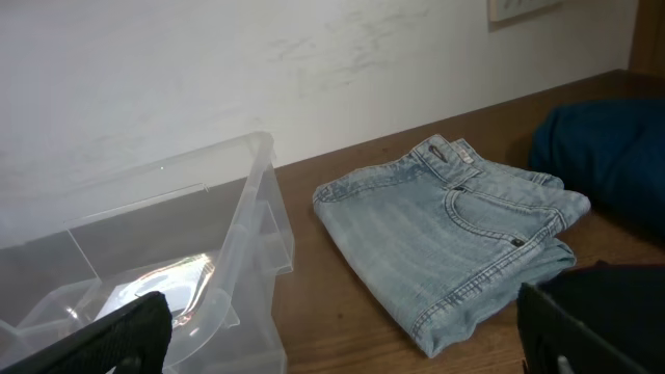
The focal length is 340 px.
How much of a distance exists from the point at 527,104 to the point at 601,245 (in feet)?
1.200

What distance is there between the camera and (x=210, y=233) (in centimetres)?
44.4

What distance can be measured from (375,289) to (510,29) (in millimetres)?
509

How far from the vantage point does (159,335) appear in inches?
3.50

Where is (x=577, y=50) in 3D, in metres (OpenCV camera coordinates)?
(0.430, -0.236, 0.580)

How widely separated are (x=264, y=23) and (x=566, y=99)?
512 mm

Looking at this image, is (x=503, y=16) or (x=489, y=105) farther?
(x=489, y=105)

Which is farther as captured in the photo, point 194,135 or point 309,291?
point 194,135

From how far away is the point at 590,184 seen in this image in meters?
0.333

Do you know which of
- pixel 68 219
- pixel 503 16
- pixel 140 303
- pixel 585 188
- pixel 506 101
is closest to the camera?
pixel 140 303

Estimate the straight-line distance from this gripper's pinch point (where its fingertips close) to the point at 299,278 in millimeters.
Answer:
275

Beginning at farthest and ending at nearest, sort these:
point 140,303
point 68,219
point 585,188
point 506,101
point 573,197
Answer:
point 506,101, point 68,219, point 585,188, point 573,197, point 140,303

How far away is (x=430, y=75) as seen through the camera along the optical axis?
57.9 cm

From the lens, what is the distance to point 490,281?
25.2cm

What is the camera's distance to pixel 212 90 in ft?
1.842

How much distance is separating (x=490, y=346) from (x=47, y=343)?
0.463 m

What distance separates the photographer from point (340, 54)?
1.805 feet

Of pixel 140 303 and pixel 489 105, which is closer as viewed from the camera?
pixel 140 303

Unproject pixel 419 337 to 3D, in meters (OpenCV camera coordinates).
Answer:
(0.064, 0.109, 0.241)

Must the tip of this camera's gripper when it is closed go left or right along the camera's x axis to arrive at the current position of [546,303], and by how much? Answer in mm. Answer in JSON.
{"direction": "right", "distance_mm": 53}

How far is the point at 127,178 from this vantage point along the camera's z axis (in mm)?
400

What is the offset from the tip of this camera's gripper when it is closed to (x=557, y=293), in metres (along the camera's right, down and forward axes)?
(0.160, 0.041, 0.139)

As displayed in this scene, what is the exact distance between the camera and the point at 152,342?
3.37 inches

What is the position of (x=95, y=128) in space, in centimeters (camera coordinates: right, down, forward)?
(-40.3, -9.9, 57.4)

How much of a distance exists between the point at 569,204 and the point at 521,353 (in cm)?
14.4

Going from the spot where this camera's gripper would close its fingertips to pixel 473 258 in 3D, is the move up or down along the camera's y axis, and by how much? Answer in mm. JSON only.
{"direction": "down", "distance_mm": 24}

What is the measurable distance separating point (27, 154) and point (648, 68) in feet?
3.555
